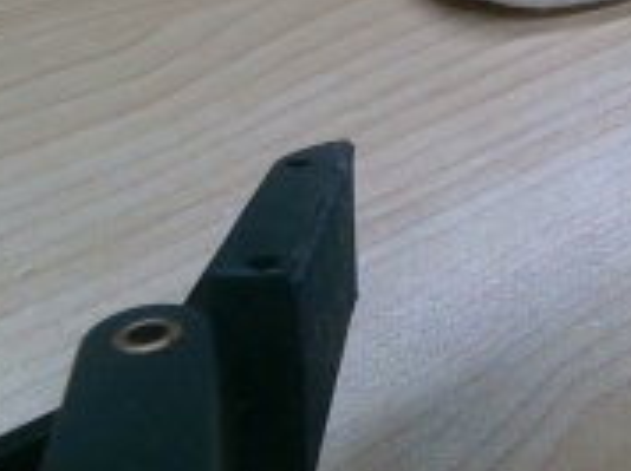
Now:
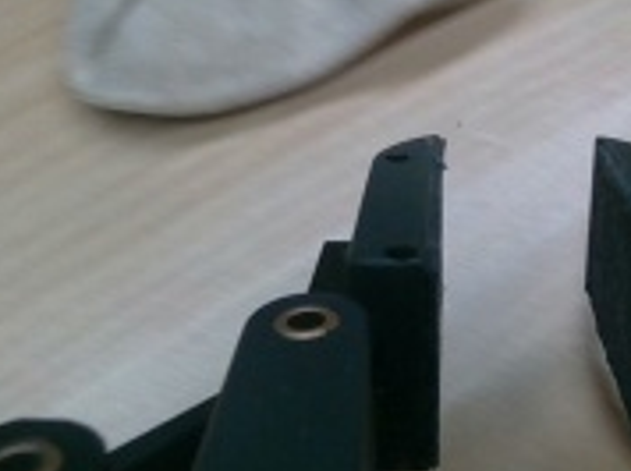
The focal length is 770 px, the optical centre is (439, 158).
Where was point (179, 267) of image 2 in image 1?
[525, 125]
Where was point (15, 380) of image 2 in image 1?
[400, 194]
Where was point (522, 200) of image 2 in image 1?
out of view
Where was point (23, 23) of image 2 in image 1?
out of view
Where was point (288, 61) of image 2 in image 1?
out of view
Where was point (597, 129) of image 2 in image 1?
out of view
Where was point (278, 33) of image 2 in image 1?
out of view
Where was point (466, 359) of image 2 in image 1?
out of view
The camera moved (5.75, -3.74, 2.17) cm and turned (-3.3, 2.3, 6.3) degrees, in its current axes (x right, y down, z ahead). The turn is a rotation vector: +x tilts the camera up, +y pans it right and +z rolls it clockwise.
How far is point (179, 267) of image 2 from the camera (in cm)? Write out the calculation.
Match in image 1: (525, 125)
Lens distortion: small
Without the rotation = (525, 125) rotated by (3.3, -2.3, -6.3) degrees = (488, 73)
Disparity in x = 488 - 179 = 309 px
Pixels from centre = 488 - 439 = 49 px
Depth = (focal length · move right - pixels from centre · move ahead) / disparity = (770 · 5.75 - 49 · 2.17) / 309 = (4427.5 - 106.33) / 309 = 4321.17 / 309 = 14.0 cm
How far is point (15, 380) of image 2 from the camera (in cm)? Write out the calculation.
Match in image 1: (400, 194)
Lens distortion: small
Without the rotation = (400, 194) rotated by (3.3, -2.3, -6.3) degrees = (371, 156)
Disparity in x = 371 - 15 = 356 px
Pixels from centre = 371 - 439 = -68 px
Depth = (focal length · move right - pixels from centre · move ahead) / disparity = (770 · 5.75 - (-68) · 2.17) / 356 = (4427.5 - (-147.56)) / 356 = 4575.06 / 356 = 12.9 cm
